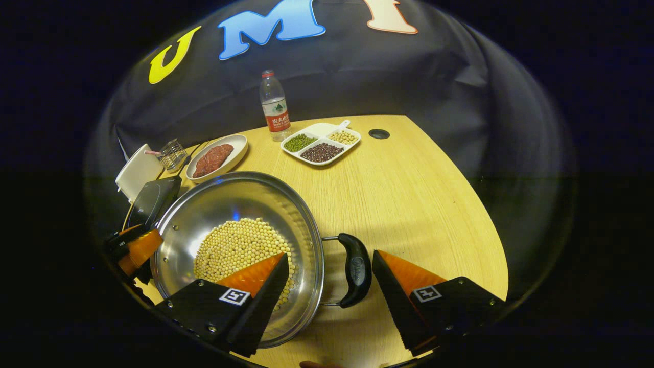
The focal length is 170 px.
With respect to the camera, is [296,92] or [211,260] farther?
[296,92]

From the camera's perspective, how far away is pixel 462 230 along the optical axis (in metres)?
0.168

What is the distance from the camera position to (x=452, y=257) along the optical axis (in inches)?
5.76

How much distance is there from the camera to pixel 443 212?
0.650 feet

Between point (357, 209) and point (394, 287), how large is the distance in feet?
0.496

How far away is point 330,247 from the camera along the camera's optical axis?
19.3cm

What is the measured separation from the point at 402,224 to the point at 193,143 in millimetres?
788

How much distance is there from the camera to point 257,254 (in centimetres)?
18.7

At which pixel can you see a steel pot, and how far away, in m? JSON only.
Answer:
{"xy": [245, 204], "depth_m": 0.223}

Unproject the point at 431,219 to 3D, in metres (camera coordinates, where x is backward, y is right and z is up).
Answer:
(-0.196, 0.149, -0.050)

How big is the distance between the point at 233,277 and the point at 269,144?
1.280 feet

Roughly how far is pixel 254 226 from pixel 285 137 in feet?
0.932

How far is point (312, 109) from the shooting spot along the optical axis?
1.524 feet

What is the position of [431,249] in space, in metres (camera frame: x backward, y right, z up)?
(-0.164, 0.134, -0.089)

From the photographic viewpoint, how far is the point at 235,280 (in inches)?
3.34

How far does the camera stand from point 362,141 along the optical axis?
14.09 inches

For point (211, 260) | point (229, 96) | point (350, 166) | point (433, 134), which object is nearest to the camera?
point (211, 260)

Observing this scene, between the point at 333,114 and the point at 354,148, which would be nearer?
the point at 354,148

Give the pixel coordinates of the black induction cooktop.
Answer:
[153,199]
